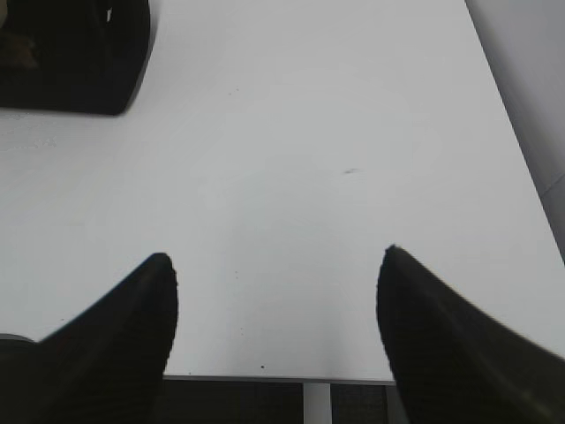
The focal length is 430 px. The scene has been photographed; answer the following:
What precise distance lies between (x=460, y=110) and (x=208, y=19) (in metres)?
0.301

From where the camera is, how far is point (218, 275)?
0.343 metres

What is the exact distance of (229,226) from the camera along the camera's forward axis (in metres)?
0.366

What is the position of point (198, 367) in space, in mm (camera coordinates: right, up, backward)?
(-61, -120, -306)

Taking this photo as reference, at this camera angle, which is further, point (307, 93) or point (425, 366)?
point (307, 93)

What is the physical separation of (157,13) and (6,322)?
36.4 centimetres

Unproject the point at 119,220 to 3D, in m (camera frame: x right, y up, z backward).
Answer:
(-0.137, -0.020, -0.362)

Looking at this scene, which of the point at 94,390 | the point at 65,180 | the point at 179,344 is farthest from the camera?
the point at 65,180

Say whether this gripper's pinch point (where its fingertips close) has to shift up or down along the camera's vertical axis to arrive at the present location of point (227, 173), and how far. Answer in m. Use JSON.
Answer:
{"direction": "up", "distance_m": 0.046}

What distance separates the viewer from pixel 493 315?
343mm

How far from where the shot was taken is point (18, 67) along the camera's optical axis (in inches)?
15.04

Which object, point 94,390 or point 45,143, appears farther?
point 45,143

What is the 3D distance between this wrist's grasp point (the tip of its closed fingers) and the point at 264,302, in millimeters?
221

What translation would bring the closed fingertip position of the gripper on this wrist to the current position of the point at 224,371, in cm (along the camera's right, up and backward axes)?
(-4.1, -9.8, -18.5)

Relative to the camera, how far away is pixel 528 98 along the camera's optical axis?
0.489 m

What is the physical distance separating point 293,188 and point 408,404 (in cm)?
29.7

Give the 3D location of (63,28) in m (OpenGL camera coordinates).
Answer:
(-0.182, 0.137, -0.359)

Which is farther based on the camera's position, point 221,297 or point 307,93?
point 307,93

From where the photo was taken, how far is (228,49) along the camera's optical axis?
485 mm

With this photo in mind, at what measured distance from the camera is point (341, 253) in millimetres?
360

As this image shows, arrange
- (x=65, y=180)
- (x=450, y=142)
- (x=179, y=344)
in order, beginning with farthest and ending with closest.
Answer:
1. (x=450, y=142)
2. (x=65, y=180)
3. (x=179, y=344)

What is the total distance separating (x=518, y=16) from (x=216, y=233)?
447 millimetres

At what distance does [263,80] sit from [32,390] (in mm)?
428

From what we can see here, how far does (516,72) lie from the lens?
1.670ft

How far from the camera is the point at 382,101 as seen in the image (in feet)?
1.506

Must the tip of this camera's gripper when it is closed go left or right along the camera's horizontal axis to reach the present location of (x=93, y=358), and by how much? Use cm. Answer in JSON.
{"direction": "left", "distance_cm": 3.0}

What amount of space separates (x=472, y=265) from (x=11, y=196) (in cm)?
39.1
